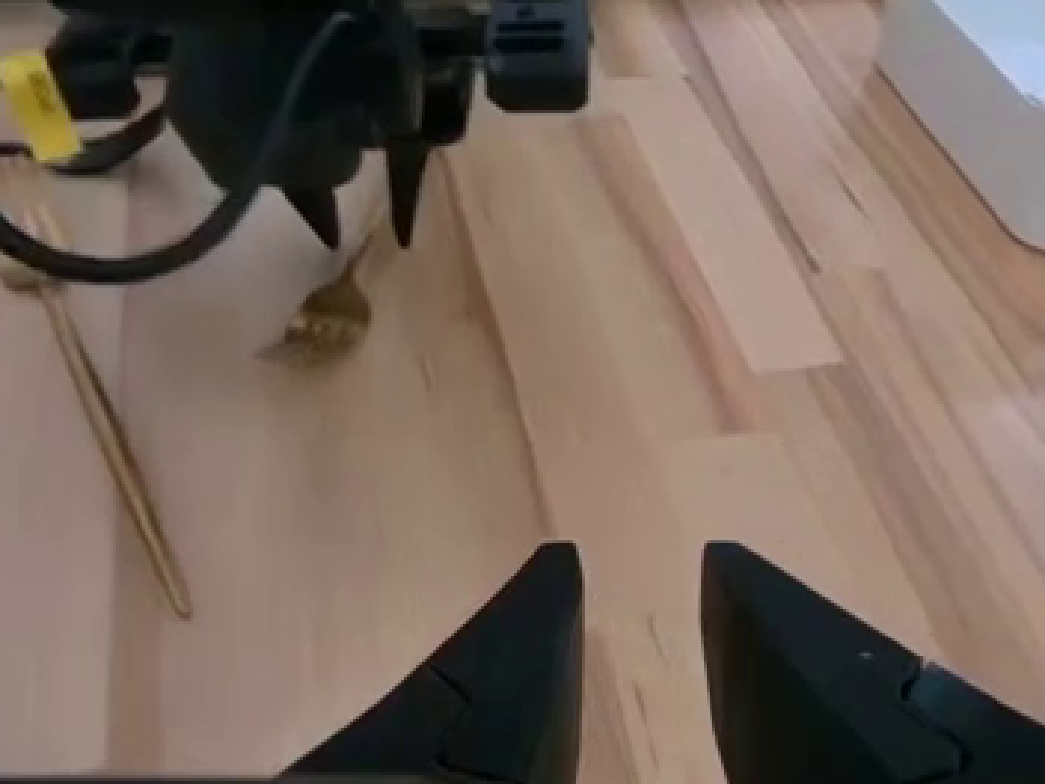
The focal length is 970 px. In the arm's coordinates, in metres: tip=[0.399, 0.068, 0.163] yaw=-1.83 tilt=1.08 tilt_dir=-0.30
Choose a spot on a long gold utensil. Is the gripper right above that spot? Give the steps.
Long gold utensil: at (114, 443)
Where the gripper would land: below the image
Offset right in the image: about -0.148 m
Offset up in the image: about 0.143 m
Image right, in the arm's axes = (cos(yaw), sin(yaw)) = (cos(-1.83), sin(-1.83)) = (-0.256, -0.967)
Image up, in the arm's axes = (-sin(yaw), cos(yaw)) = (0.967, -0.256)
Move = offset right * image right + offset up * image up = -0.148 * (-0.256, -0.967) + 0.143 * (0.967, -0.256) = (0.176, 0.107) m
Target = tip + move = (0.399, 0.068) + (0.176, 0.107) = (0.575, 0.175) m
Distance to move = sqrt(0.176^2 + 0.107^2) = 0.206 m
Lined up (within 0.02 m)? 0.206 >= 0.02, so no
